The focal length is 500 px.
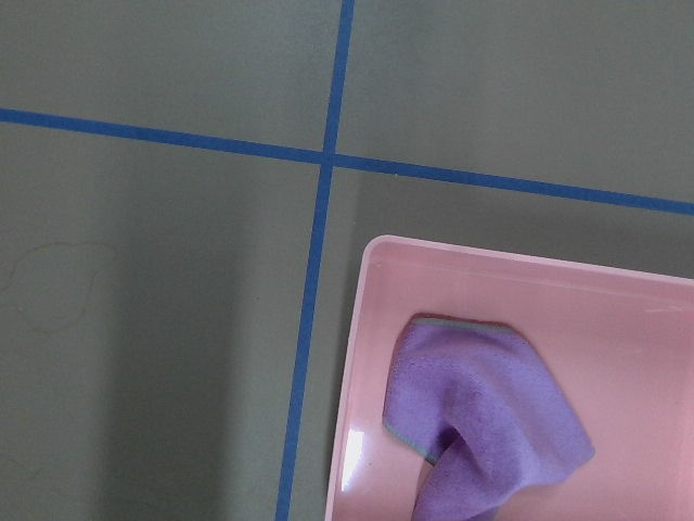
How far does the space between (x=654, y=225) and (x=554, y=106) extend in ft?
0.427

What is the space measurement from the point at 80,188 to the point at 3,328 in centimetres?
12.2

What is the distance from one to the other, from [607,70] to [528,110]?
78mm

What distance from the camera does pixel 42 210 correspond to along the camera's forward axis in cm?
38.8

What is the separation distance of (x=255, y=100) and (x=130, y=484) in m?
0.317

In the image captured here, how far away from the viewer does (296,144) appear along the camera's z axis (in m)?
0.403

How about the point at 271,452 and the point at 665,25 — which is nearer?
the point at 271,452

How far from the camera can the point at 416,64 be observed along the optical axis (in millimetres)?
410

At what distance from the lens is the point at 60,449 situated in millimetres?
386

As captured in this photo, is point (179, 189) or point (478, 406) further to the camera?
point (179, 189)

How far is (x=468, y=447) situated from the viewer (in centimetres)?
36.5

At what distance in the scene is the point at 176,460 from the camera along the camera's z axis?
0.391m

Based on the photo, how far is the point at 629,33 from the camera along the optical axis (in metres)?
0.423

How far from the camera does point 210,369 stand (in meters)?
0.394

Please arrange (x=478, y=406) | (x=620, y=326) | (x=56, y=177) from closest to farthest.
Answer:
(x=478, y=406)
(x=56, y=177)
(x=620, y=326)

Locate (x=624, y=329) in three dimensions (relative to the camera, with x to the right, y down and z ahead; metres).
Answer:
(0.228, 0.058, 0.414)

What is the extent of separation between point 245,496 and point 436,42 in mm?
395

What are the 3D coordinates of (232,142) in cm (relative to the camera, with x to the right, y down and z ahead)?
(-9.2, -9.2, 39.9)

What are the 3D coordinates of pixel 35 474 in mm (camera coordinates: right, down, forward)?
(-241, 166, 384)

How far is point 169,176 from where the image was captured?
15.57 inches

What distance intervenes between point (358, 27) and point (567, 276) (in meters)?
0.264

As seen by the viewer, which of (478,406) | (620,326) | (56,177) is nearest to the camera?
(478,406)

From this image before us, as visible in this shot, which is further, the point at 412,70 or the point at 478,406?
the point at 412,70
